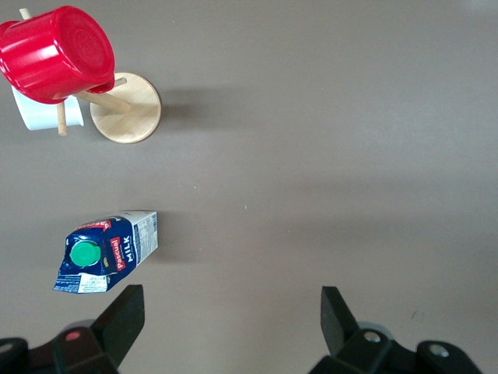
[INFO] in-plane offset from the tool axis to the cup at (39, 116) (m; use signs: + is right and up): -0.271, 0.139
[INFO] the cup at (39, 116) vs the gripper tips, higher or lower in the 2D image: higher
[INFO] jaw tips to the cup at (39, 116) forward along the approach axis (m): 0.244
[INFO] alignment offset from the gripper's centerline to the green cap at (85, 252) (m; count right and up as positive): -0.200, -0.036
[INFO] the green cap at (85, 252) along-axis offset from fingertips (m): 0.213
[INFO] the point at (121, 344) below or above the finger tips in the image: below
